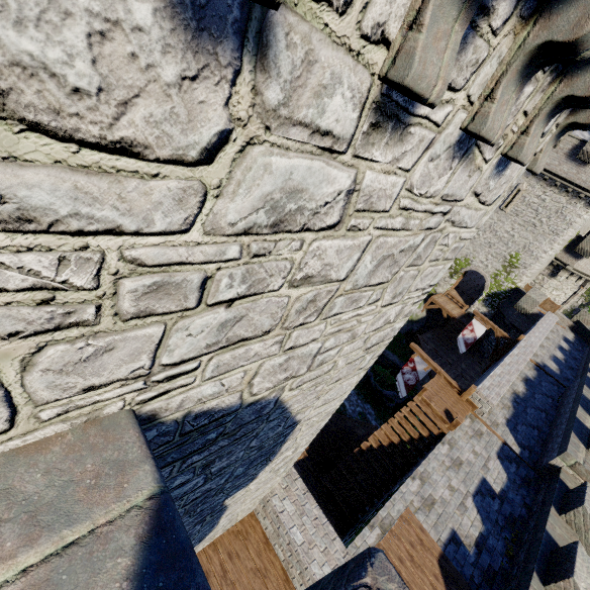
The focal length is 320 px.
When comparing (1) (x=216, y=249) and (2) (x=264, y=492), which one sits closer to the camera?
(1) (x=216, y=249)

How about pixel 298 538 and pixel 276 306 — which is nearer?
pixel 276 306

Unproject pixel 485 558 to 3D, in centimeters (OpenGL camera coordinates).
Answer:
(570, -785, -960)

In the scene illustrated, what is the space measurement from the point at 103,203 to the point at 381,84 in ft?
4.17

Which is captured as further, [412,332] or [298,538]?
[412,332]

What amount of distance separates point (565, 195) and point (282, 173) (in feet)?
113

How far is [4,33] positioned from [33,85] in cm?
10

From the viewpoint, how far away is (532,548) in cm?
959

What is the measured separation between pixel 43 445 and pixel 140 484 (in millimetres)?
517

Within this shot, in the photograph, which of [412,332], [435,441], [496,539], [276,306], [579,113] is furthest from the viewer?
[412,332]

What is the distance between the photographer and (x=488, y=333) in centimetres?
3146

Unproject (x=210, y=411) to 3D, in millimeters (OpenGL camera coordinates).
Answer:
(-693, -962, -2712)

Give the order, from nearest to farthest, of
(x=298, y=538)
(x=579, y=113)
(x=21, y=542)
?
(x=21, y=542) → (x=579, y=113) → (x=298, y=538)

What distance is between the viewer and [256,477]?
18.7 feet

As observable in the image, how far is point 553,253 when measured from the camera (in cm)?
2776

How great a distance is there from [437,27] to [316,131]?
62 centimetres

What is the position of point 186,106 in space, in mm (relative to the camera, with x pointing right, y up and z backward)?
(-345, 602, -1033)

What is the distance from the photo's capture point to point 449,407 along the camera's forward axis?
1400cm

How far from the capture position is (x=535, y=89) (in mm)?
2364

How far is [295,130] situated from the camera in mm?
1340

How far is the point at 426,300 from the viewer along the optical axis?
34.6 m

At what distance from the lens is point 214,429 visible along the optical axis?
3.04 meters
